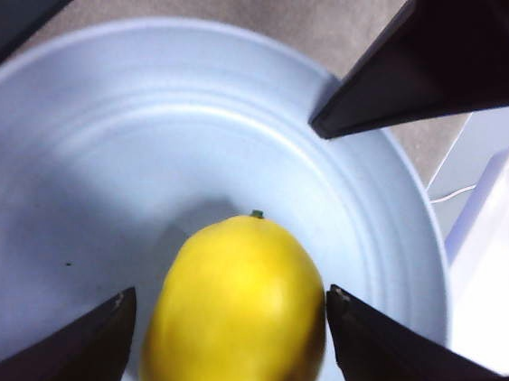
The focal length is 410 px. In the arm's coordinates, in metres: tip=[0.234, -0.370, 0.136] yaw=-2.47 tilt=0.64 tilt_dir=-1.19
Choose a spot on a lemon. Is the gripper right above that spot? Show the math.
Lemon: at (235, 326)
Spot straight below the gripper: (232, 300)
Gap right in the picture ≈ -0.003 m
Gap up in the picture ≈ -0.009 m
Picture right, in the arm's axes = (cos(yaw), sin(yaw)) = (cos(-2.47), sin(-2.47)) = (-0.783, -0.622)
Picture up, in the arm's axes = (-sin(yaw), cos(yaw)) = (0.622, -0.783)
Move = gap right × picture right + gap up × picture up = -0.003 × (-0.783, -0.622) + (-0.009) × (0.622, -0.783) = (-0.003, 0.009) m
New position = tip + move = (0.234, -0.370) + (-0.003, 0.009) = (0.231, -0.361) m
Distance to move = √((-0.003)² + 0.009²) = 0.009 m
Lined up (within 0.02 m)? 0.009 < 0.02, so yes
